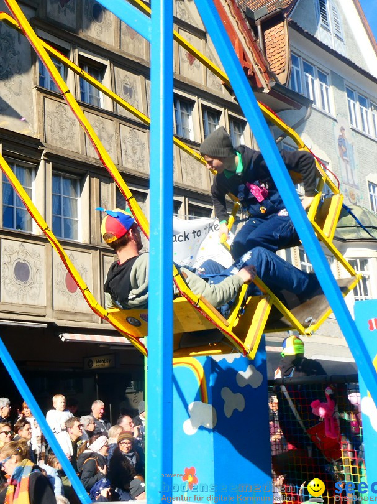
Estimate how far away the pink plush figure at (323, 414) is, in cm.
441.4
